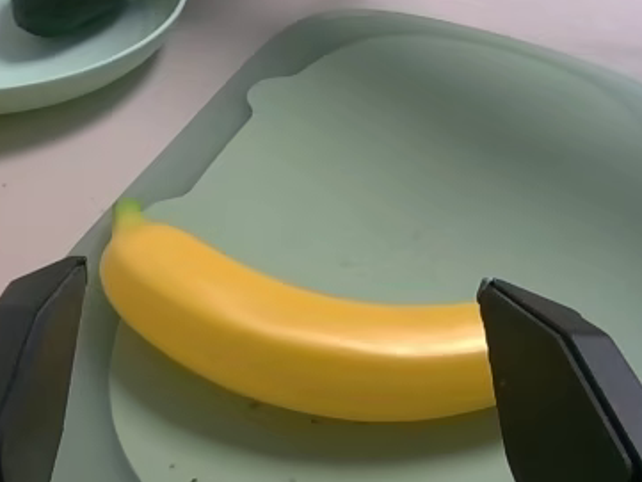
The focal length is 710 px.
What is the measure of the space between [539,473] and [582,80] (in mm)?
302

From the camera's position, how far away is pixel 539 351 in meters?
0.108

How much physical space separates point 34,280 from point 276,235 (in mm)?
152

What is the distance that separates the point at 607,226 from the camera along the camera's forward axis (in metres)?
0.282

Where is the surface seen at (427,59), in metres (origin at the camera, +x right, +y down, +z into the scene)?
(0.053, -0.092, 0.367)

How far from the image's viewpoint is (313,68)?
0.345 metres

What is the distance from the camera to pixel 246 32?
0.365 meters

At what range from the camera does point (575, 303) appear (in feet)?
0.818

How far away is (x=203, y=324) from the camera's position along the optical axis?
183mm

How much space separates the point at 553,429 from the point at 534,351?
0.041 feet

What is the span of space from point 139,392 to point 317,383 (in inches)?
2.03

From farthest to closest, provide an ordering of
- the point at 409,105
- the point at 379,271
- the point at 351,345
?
the point at 409,105, the point at 379,271, the point at 351,345

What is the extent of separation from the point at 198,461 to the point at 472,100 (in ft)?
0.746

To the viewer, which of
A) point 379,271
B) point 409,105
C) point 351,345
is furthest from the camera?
point 409,105

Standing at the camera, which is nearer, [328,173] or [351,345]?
[351,345]

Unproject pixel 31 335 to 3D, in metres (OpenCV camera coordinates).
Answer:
(-0.040, 0.013, 0.092)

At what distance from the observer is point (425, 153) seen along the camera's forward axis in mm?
306

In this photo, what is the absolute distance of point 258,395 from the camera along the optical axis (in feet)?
0.616

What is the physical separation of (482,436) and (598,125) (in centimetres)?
19.2

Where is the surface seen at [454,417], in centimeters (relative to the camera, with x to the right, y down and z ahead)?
(3.7, 5.0, 20.2)

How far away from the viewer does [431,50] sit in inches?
14.71

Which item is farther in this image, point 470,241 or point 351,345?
point 470,241
